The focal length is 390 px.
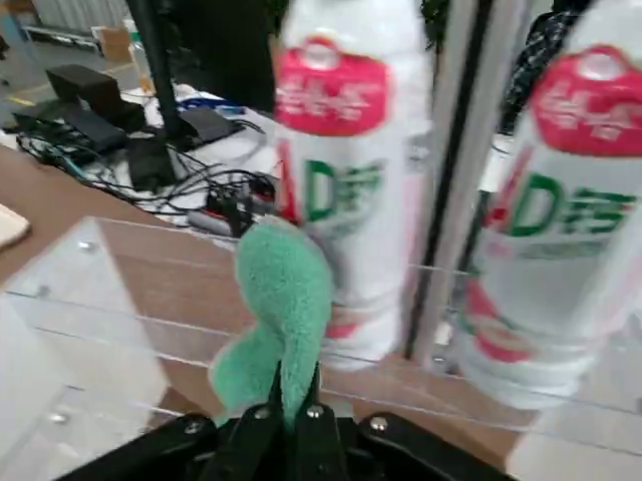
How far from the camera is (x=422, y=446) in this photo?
0.092 meters

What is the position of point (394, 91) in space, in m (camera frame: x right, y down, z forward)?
(0.024, -0.050, 0.127)

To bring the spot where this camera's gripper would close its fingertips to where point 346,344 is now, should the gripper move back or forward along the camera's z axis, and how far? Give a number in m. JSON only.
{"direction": "forward", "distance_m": 0.036}

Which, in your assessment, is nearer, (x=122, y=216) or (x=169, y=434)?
(x=169, y=434)

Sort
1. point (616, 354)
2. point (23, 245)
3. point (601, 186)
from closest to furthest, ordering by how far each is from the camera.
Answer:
point (601, 186), point (616, 354), point (23, 245)

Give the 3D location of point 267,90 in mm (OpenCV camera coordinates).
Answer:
(-109, -301, 769)

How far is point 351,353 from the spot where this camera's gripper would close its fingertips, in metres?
0.047

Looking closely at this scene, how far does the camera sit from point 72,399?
272 millimetres

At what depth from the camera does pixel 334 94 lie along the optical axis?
123mm

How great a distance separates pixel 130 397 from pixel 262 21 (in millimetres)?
622

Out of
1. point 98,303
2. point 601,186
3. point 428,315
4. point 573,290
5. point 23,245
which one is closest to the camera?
point 601,186

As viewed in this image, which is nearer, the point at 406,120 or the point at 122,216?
the point at 406,120

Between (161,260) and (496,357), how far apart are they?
0.244 metres

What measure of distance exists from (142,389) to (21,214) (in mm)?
488

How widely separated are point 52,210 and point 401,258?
704 millimetres

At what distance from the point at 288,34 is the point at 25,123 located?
1041 millimetres

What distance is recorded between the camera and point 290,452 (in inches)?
4.52

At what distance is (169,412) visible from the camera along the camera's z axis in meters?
0.384

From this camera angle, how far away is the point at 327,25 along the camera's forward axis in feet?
0.379

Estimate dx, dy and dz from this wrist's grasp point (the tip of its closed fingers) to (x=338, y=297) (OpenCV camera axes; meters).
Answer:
(0.016, -0.030, 0.016)

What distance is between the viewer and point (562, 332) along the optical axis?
0.155 metres

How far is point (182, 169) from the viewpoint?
2.584 feet

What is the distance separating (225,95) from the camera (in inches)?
33.75

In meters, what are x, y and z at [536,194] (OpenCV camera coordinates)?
(0.075, -0.017, 0.135)

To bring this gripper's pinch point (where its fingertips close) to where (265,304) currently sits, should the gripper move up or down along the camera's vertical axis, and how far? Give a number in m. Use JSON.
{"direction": "up", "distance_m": 0.032}

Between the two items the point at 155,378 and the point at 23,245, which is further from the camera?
the point at 23,245

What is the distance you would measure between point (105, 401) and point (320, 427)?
281 millimetres
